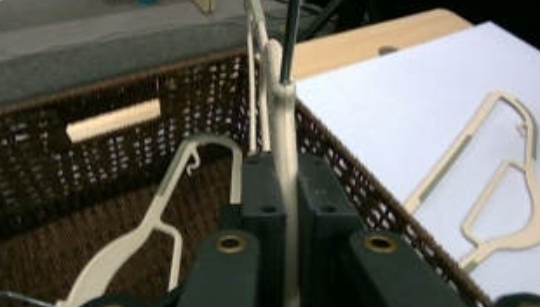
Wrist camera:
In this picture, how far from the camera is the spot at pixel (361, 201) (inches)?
11.4 inches
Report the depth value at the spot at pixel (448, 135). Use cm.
46.7 centimeters
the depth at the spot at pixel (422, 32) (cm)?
65.7 centimeters
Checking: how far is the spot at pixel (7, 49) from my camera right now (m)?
1.593 meters
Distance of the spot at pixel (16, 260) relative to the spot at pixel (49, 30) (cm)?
176.0 centimeters
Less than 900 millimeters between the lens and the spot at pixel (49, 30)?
no
